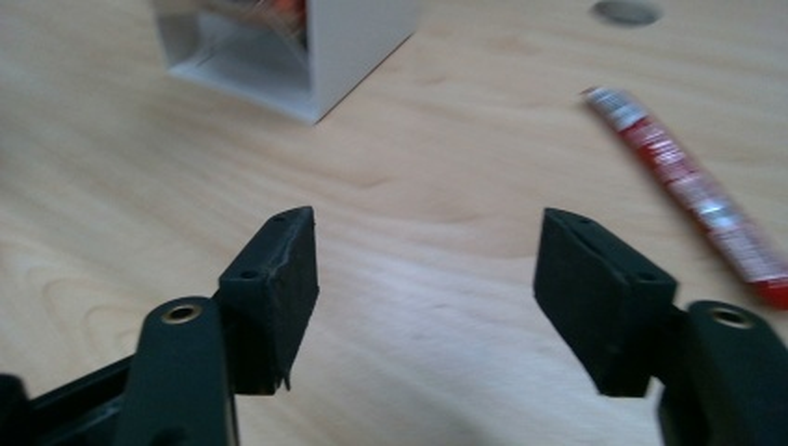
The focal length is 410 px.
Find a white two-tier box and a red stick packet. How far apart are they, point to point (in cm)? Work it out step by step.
White two-tier box: at (305, 47), depth ≈ 22.3 cm
Red stick packet: at (688, 183), depth ≈ 18.9 cm
Offset across the image ≈ 20.4 cm
Depth offset = 22.3 - 18.9 = 3.4 cm
Distance = √(offset across the image² + depth offset²) = √(20.4² + 3.4²) = 20.7 cm
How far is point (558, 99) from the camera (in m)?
0.252
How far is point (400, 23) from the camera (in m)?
0.288
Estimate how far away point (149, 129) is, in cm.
25.2
